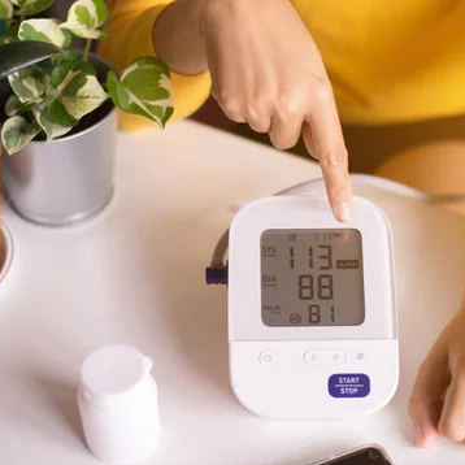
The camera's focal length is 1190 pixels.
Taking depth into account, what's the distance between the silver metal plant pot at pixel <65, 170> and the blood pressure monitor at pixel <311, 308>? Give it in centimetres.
20 centimetres
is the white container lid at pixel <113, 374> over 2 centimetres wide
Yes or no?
yes
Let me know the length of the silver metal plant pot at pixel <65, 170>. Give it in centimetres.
10 centimetres
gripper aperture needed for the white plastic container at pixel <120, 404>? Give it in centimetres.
5 centimetres
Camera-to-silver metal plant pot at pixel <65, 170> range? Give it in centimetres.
84 centimetres
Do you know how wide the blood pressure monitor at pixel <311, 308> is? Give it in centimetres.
11 centimetres
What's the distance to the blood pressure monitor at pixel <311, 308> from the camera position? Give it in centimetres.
81 centimetres
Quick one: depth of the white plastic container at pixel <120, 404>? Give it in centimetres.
73 centimetres
